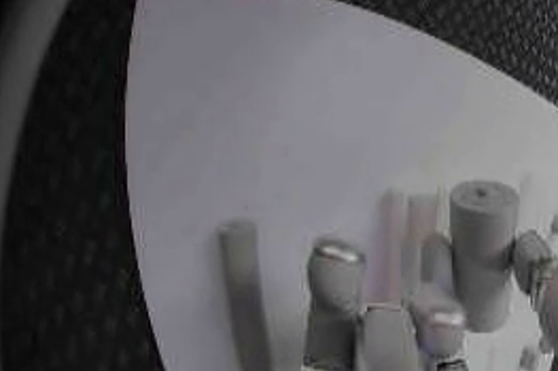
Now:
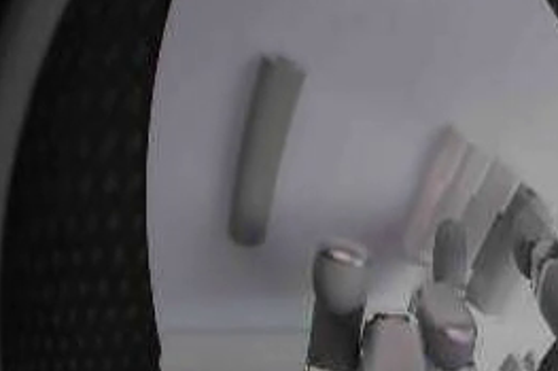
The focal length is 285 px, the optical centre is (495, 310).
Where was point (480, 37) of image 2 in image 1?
[385, 102]
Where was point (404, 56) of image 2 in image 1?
[328, 158]
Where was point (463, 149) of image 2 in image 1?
[406, 204]
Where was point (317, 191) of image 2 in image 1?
[301, 305]
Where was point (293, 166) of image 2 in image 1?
[275, 296]
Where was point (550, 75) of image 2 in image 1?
[460, 92]
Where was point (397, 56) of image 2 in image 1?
[323, 161]
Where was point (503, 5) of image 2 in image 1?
[394, 62]
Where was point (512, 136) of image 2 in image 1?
[447, 164]
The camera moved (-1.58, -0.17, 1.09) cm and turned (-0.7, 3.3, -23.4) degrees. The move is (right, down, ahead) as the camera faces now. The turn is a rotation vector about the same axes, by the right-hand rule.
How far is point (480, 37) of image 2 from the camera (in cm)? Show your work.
In image 1: (385, 102)
Lens distortion: too large to triangulate
Estimated depth ≈ 9.8 cm
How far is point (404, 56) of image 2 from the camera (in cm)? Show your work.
In image 1: (328, 158)
Lens distortion: too large to triangulate
Estimated depth ≈ 8.7 cm
